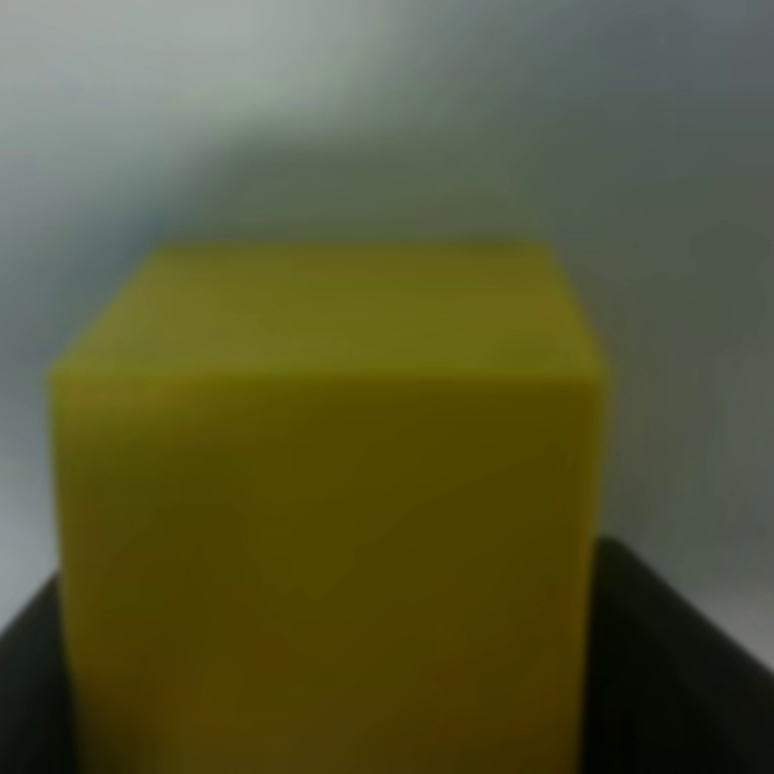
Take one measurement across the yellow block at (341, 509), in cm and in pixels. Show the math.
True size ≈ 4.4 cm
Edges: (58, 509), (593, 509)
Size in pixels = 593 - 58 = 535 px
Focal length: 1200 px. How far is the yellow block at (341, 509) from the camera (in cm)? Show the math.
Distance from the camera = focal length * true size / size in pixels = 1200 * 4.4 / 535 = 9.9 cm
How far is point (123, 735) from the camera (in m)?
0.106
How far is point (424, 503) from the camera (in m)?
0.097
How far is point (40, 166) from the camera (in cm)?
12.8
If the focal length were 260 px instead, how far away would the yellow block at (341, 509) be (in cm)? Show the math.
Distance from the camera = focal length * true size / size in pixels = 260 * 4.4 / 535 = 2.1 cm
